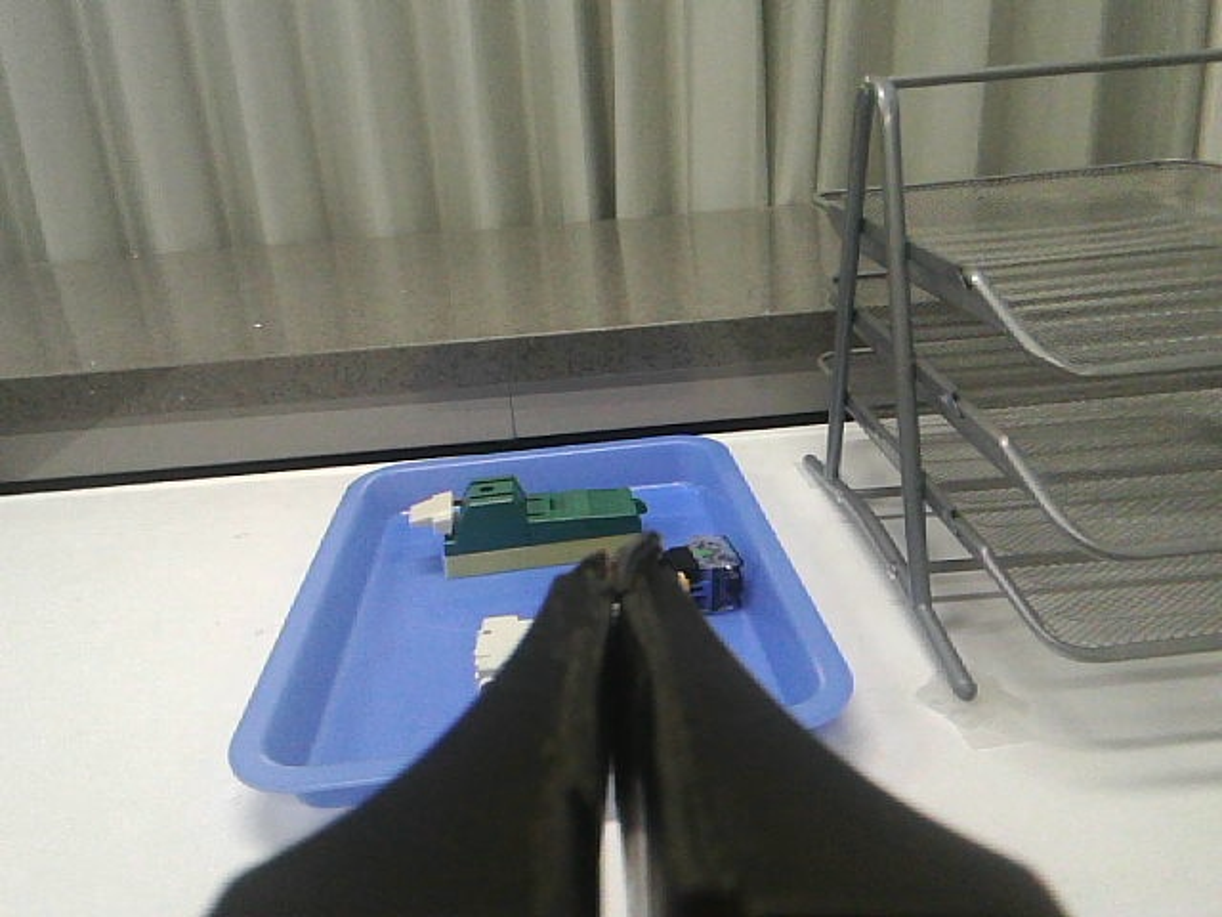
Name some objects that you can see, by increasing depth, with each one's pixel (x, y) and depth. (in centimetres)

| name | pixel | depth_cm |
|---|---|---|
| white plastic part | [499, 637] | 43.5 |
| blue plastic tray | [371, 661] | 48.2 |
| green plastic part | [497, 526] | 55.1 |
| white plastic part | [436, 511] | 55.8 |

